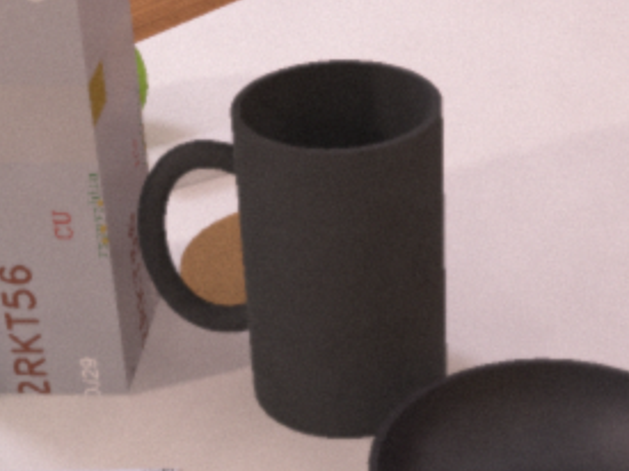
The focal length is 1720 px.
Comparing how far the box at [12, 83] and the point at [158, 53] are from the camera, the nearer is the box at [12, 83].
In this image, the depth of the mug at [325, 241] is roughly 55.3cm.
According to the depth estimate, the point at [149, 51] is 88.4cm from the camera.
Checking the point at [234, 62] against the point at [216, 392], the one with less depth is the point at [216, 392].
